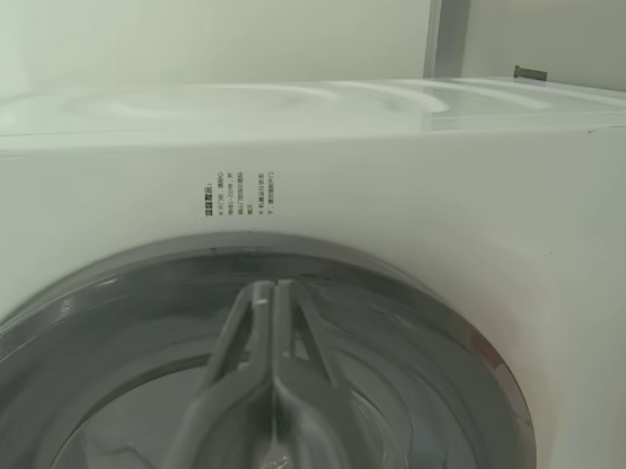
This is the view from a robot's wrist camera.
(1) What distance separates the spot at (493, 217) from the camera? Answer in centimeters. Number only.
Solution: 41.2
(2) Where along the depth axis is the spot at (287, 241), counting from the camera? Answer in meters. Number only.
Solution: 0.371
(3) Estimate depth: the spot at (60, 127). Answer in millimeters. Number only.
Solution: 401
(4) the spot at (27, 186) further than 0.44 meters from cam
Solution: no
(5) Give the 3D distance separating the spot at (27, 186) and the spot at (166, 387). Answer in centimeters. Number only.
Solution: 17.7
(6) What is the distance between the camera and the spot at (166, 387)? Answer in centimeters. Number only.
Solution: 41.9
